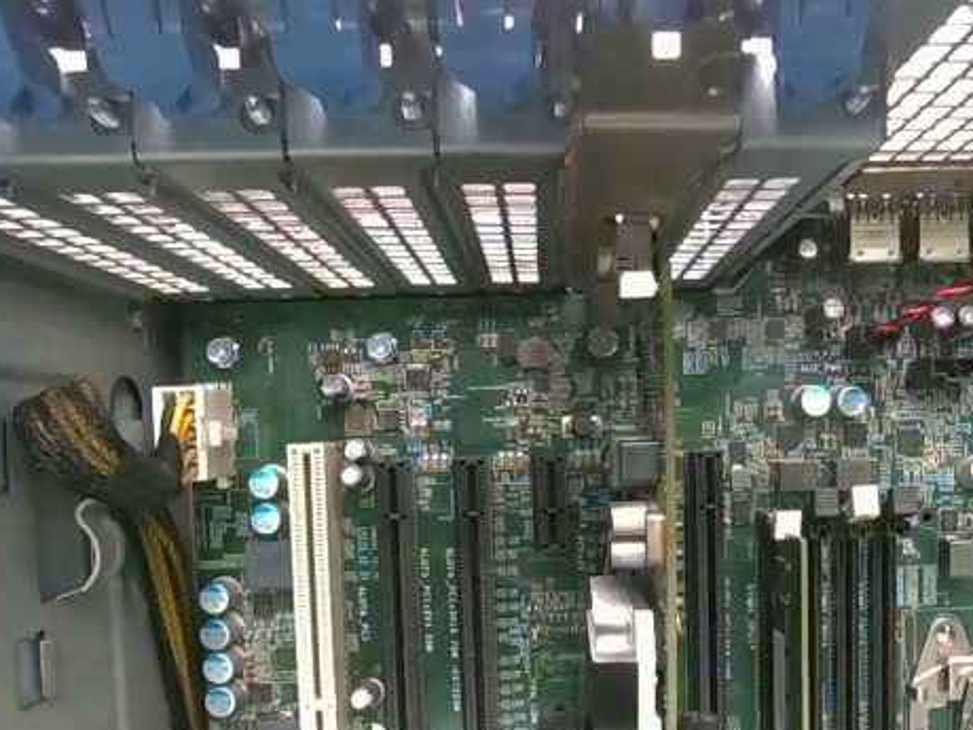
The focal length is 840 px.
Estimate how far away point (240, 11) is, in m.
0.106
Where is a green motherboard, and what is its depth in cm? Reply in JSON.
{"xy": [476, 390], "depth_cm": 22.3}
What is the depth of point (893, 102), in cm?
14.9
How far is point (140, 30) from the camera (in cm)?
9.6
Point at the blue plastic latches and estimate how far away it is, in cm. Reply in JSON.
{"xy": [328, 30], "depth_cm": 9.7}
